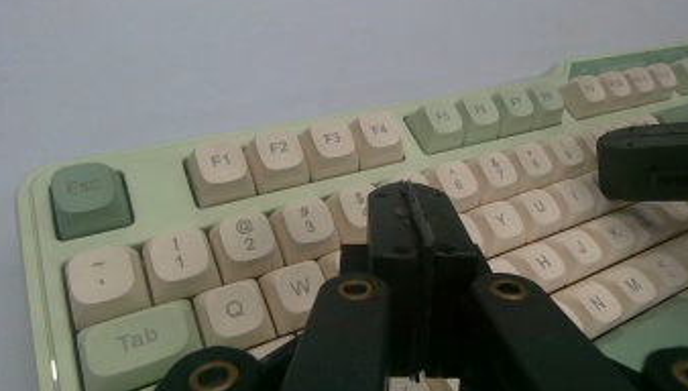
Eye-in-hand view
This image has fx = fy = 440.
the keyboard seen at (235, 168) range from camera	138 mm
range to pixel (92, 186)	124 mm
